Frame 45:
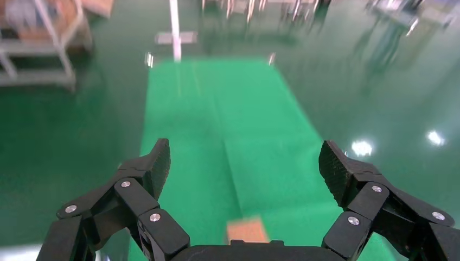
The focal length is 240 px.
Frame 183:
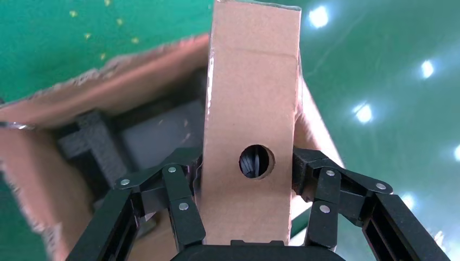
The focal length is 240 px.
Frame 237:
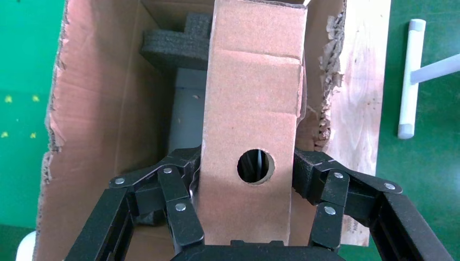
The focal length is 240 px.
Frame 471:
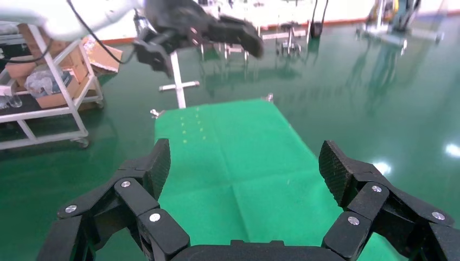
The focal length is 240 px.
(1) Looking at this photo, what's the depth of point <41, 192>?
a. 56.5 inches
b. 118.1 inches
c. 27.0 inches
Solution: a. 56.5 inches
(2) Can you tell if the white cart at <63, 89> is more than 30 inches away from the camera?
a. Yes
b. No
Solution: a. Yes
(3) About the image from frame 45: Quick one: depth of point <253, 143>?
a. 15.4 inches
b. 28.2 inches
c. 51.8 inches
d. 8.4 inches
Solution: b. 28.2 inches
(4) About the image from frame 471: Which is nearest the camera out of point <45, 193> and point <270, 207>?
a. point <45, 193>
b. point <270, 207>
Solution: b. point <270, 207>
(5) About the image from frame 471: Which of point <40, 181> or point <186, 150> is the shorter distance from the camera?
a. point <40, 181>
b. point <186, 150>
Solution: b. point <186, 150>
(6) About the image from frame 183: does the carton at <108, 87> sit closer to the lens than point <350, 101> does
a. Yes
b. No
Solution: a. Yes
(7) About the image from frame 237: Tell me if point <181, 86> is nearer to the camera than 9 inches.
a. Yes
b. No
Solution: b. No
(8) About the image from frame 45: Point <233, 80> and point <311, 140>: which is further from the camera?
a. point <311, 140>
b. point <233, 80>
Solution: b. point <233, 80>
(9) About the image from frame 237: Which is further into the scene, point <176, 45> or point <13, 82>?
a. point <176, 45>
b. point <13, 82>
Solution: b. point <13, 82>
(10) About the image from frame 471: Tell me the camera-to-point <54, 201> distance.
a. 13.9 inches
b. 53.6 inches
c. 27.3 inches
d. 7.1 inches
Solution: b. 53.6 inches
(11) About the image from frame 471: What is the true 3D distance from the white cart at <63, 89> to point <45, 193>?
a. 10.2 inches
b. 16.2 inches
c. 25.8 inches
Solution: c. 25.8 inches
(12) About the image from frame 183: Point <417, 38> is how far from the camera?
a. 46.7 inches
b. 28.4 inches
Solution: b. 28.4 inches
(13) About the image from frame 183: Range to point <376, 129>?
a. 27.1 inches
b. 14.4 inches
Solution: a. 27.1 inches
